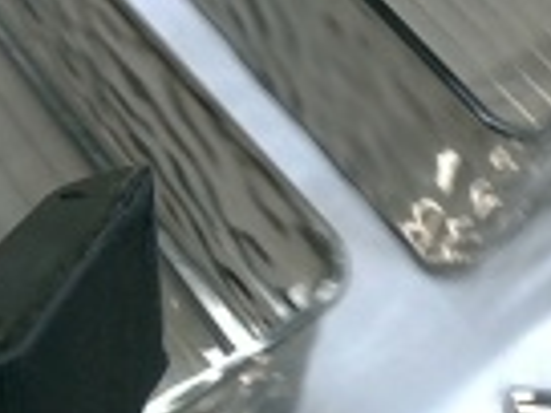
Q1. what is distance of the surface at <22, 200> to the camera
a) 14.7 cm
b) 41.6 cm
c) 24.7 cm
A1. c

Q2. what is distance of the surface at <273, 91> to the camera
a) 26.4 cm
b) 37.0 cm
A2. a

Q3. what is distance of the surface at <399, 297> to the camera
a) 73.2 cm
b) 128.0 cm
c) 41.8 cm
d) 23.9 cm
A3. d

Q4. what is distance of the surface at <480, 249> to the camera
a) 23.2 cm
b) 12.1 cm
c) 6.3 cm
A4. a

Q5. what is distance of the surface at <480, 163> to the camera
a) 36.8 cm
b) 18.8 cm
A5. b

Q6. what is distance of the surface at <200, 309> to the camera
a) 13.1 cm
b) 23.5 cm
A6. b

